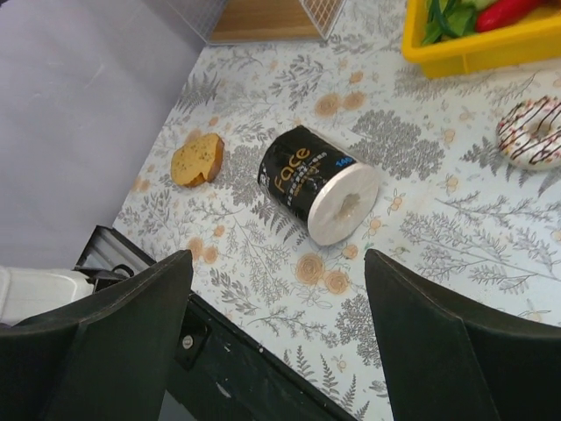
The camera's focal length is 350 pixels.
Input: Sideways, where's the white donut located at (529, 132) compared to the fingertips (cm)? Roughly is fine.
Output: 23 cm right, more or less.
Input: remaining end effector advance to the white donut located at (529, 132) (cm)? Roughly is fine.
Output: Close to 18 cm.
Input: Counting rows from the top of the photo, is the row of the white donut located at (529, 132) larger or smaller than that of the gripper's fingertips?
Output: The row number is smaller for the white donut located at (529, 132).
